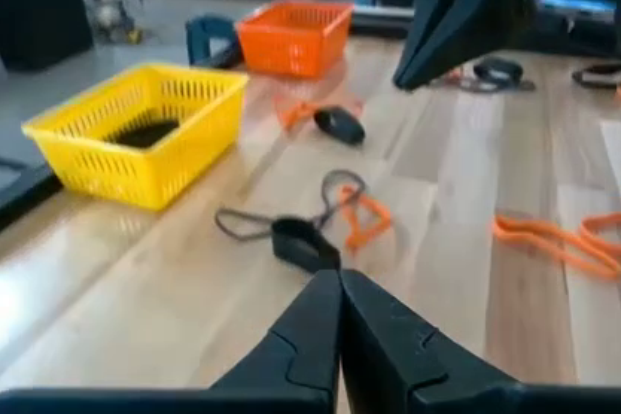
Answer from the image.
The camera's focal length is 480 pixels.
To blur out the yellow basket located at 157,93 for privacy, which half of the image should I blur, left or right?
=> left
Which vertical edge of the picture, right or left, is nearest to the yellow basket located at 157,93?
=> left
